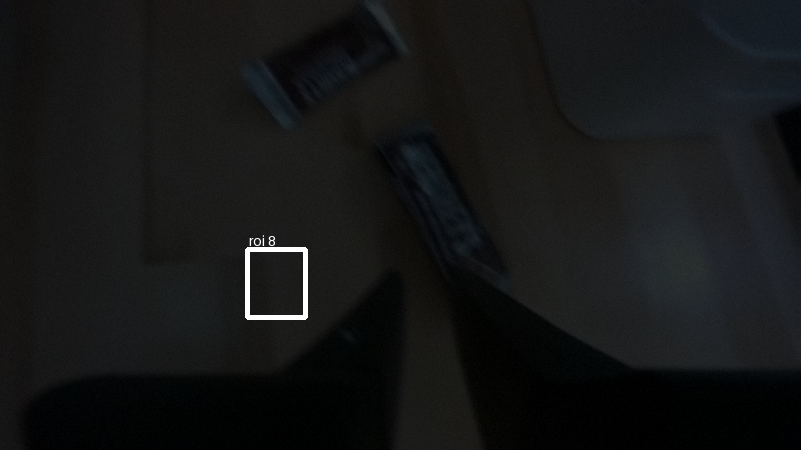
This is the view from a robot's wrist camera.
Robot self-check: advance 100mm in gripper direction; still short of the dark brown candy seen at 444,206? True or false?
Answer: false
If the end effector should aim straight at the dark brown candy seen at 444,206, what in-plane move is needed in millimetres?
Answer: right 8 and up 2
